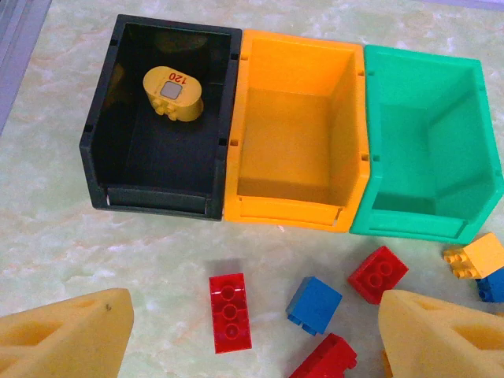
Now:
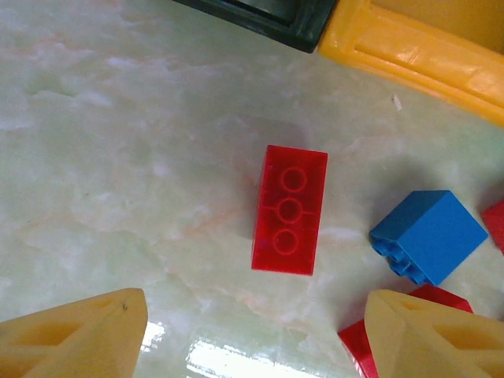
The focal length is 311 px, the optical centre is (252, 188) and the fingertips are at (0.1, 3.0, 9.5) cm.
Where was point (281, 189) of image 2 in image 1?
[222, 300]
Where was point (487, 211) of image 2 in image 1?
[349, 279]
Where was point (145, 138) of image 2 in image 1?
[138, 289]
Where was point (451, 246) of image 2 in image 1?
[323, 309]
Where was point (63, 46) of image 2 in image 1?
[82, 247]
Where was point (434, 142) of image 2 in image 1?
[309, 245]
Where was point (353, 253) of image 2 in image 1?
[279, 327]
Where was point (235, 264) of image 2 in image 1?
[208, 354]
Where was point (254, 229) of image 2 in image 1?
[212, 328]
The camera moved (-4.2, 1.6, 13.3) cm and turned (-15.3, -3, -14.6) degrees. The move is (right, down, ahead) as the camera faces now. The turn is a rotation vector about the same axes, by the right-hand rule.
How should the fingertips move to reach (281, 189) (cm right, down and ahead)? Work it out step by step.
In image 1: (222, 300)
Lens distortion: small
Corrected for the turn = (222, 300) rotated by (15.3, 3, 14.6) degrees = (224, 205)
Parallax in x = 224 − 281 = -57 px
Pixels from centre = 224 − 252 = -28 px
Depth = (focal length × move right − pixels from centre × move ahead) ÷ parallax = (311 × (-4.2) − (-28) × 13.3) ÷ (-57) = (-1306.2 − (-372.4)) ÷ (-57) = -933.8 ÷ (-57) = 16.4 cm
Right of the camera = (x − centre x) × depth ÷ focal length = (281 − 252) × 16.4 ÷ 311 = 1.5 cm
Down from the camera = (y − centre y) × depth ÷ focal length = (189 − 188) × 16.4 ÷ 311 = 0.1 cm
From the fingertips = (right, down, depth) − fingertips = (1.5, 0.1, 16.4) − (0.1, 3.0, 9.5) = (1.4, -2.9, 6.9) cm
Is that point where the fingertips would close? no
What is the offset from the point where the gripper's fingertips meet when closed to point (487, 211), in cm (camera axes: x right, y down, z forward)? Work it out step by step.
In image 1: (349, 279)
Lens distortion: small
Corrected for the turn = (349, 279) rotated by (15.3, 3, 14.6) degrees = (347, 218)
Parallax in x = 347 − 487 = -140 px
Pixels from centre = 347 − 252 = 95 px
Depth = (focal length × move right − pixels from centre × move ahead) ÷ parallax = (311 × (-4.2) − 95 × 13.3) ÷ (-140) = (-1306.2 − 1263.5) ÷ (-140) = -2569.7 ÷ (-140) = 18.4 cm
Right of the camera ≈ 14.2 cm
Down from the camera ≈ 1.4 cm
From the fingertips = (right, down, depth) − fingertips = (14.2, 1.4, 18.4) − (0.1, 3.0, 9.5) = (14.1, -1.6, 8.9) cm
Is that point where the fingertips would close? no
